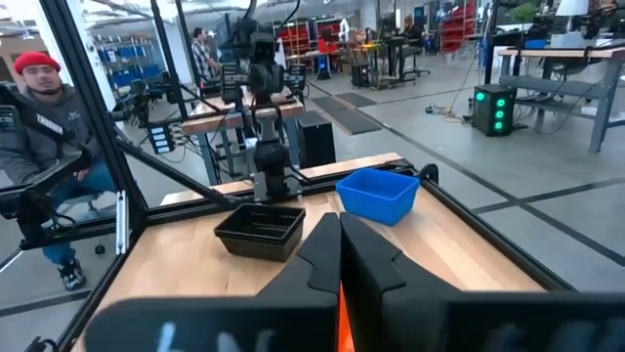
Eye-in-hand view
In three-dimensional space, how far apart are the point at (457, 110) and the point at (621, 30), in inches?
~68.8 inches.
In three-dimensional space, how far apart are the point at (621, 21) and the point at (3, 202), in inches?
~177.1 inches.
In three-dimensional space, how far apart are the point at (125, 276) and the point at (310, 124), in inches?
~81.0 inches.
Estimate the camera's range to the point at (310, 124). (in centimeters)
~255.1 centimeters.
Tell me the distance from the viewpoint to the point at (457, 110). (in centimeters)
~440.1 centimeters.
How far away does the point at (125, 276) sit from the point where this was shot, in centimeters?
~61.6 centimeters.
